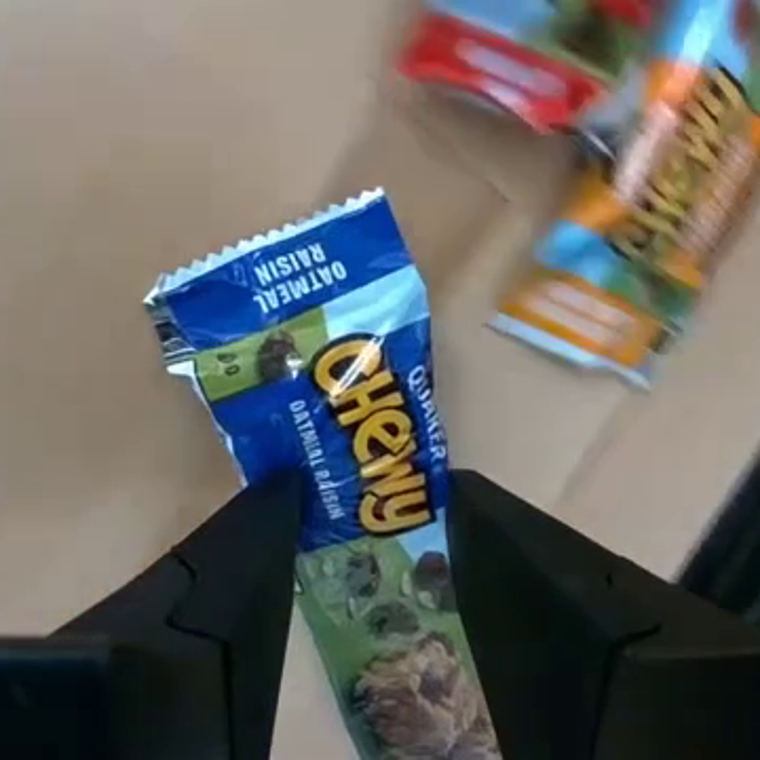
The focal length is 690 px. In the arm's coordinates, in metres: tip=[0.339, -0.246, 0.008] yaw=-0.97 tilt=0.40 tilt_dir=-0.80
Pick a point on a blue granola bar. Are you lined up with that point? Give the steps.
Blue granola bar: at (311, 362)
Going straight down, the gripper lands at: (380, 504)
Offset right in the image ≈ -0.012 m
Offset up in the image ≈ 0.025 m
Image right, in the arm's axes = (cos(yaw), sin(yaw)) = (cos(-0.97), sin(-0.97)) = (0.565, -0.825)
Image up, in the arm's axes = (-sin(yaw), cos(yaw)) = (0.825, 0.565)
Move = offset right · image right + offset up · image up = -0.012 · (0.565, -0.825) + 0.025 · (0.825, 0.565) = (0.014, 0.024) m
Target = tip + move = (0.339, -0.246) + (0.014, 0.024) = (0.353, -0.222) m
Distance to move = √(0.014² + 0.024²) = 0.028 m
Lined up (within 0.02 m)? 0.028 ≥ 0.02, so no
